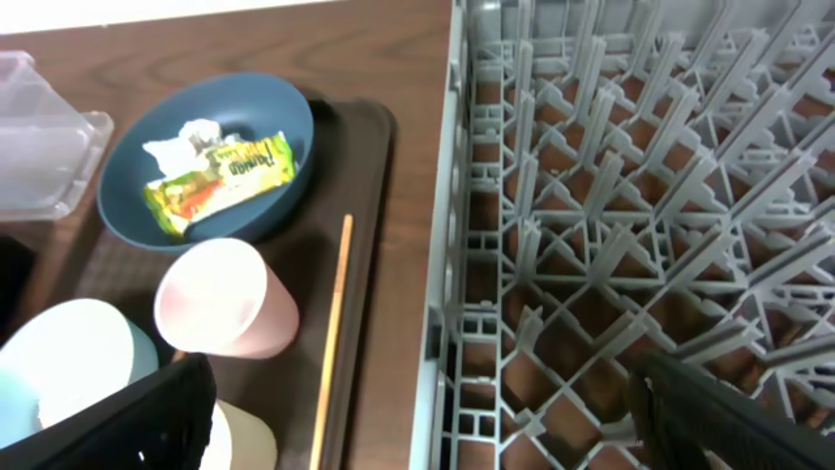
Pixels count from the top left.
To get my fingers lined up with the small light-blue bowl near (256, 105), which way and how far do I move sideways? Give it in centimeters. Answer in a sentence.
Laterally, the small light-blue bowl near (256, 105) lies away from the gripper tips by 16.2 cm to the left.
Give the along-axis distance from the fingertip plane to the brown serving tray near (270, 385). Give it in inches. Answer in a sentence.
Along the tool axis, the brown serving tray near (270, 385) sits beyond the tool tip by 6.9 in.
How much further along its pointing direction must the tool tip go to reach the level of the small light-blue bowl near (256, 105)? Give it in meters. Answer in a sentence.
Measured along the approach axis, the fingertips are short of the small light-blue bowl near (256, 105) by 0.370 m.
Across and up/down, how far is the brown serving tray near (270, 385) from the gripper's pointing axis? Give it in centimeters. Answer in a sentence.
To center the brown serving tray near (270, 385) on the tool axis, the gripper moves 11.1 cm to the left and 17.1 cm down.
